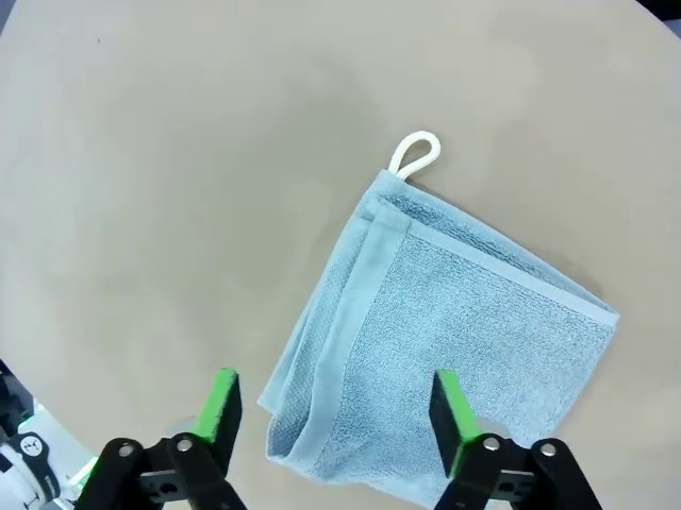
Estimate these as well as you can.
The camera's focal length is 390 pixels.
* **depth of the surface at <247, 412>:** 0.27m
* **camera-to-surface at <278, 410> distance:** 0.24m
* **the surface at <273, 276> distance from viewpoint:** 0.24m
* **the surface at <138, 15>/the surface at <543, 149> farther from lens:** the surface at <138, 15>
